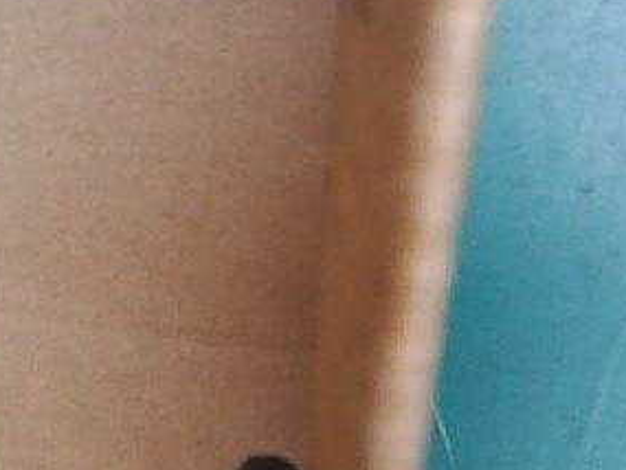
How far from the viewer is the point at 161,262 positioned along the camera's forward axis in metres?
0.163

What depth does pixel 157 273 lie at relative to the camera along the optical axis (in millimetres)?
164

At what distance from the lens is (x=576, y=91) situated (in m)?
0.153

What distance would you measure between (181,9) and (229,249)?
0.116 ft

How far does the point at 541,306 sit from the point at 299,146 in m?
0.043

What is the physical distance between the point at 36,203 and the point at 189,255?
24mm

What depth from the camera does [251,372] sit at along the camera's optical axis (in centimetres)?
16.5

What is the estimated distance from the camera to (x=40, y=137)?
6.32 inches

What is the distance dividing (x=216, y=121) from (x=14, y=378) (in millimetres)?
52

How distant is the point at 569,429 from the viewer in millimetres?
164

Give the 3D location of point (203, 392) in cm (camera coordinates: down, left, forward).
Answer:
(2.4, 1.7, 16.7)

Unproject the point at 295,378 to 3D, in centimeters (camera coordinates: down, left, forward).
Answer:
(2.2, 0.3, 16.5)

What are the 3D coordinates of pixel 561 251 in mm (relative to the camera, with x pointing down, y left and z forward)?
(2, -36, 158)

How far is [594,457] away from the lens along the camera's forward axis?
164 millimetres

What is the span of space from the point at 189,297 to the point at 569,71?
0.212ft

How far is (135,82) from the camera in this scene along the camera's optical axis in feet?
0.518

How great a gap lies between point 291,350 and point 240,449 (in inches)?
0.72

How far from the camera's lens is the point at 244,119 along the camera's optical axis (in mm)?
157
